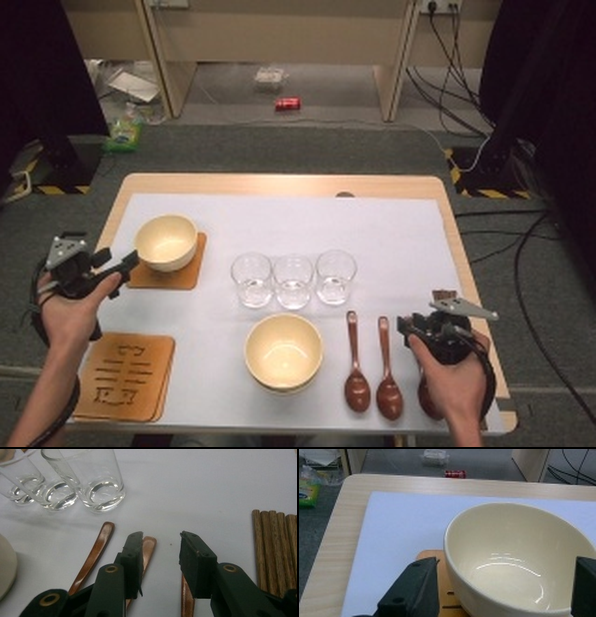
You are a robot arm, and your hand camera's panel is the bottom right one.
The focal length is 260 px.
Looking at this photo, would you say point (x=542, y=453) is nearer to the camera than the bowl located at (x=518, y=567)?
No.
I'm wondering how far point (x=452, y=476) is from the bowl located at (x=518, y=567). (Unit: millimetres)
Approximately 1617 millimetres.
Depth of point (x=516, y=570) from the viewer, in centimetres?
Approximately 24.7 centimetres.
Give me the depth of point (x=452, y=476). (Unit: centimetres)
Approximately 181.1 centimetres.
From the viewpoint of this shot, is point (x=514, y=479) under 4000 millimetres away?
Yes.
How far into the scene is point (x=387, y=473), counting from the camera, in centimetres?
Approximately 182.0 centimetres.
